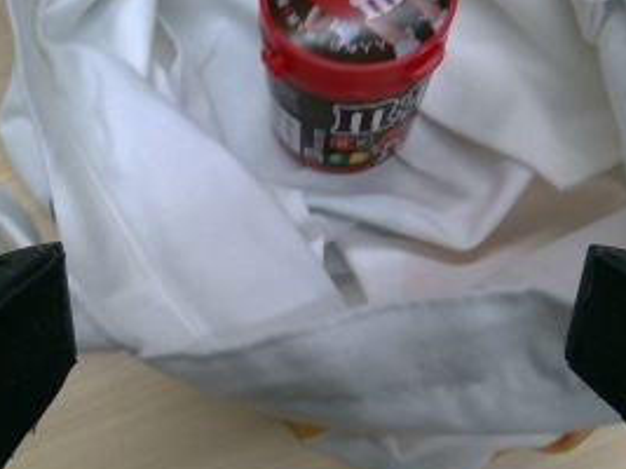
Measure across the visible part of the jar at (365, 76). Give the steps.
True size ≈ 5.2 cm
Edge pixels: (270, 76), (430, 76)
Apparent size = 430 - 270 = 160 px
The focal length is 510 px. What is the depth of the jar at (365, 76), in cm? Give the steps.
Distance = focal length * true size / apparent size = 510 * 5.2 / 160 = 16.6 cm
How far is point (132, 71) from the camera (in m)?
0.194
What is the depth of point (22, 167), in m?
0.233
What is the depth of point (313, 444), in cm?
19.8
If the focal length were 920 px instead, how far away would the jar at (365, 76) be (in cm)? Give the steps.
Distance = focal length * true size / apparent size = 920 * 5.2 / 160 = 29.9 cm
